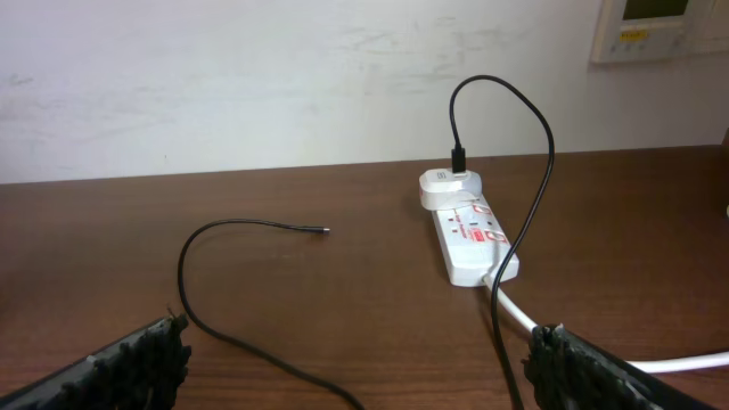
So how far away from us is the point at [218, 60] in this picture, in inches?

About 21.6 inches

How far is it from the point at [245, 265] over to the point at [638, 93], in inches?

About 24.2 inches

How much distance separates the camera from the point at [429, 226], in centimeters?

About 44.4 centimeters

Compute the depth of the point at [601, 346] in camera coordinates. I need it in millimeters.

About 281 millimeters

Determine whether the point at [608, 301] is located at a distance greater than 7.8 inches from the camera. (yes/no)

Yes

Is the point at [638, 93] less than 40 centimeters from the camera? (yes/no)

No

